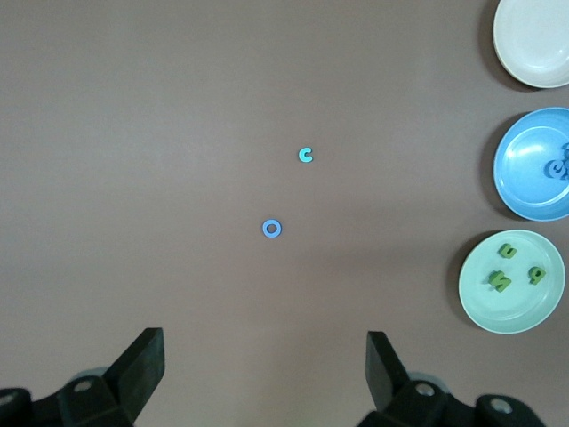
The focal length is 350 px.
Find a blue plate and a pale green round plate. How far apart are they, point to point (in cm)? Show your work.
Blue plate: at (532, 153), depth: about 61.9 cm
Pale green round plate: at (512, 310), depth: about 65.6 cm
Gap in the image plane: about 29.6 cm
Depth gap = 65.6 - 61.9 = 3.7 cm
Total distance = sqrt(gap in the image plane^2 + depth gap^2) = sqrt(29.6^2 + 3.7^2) = 29.8 cm
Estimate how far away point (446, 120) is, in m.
0.610
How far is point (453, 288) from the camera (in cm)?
65.2
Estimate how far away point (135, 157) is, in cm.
60.2
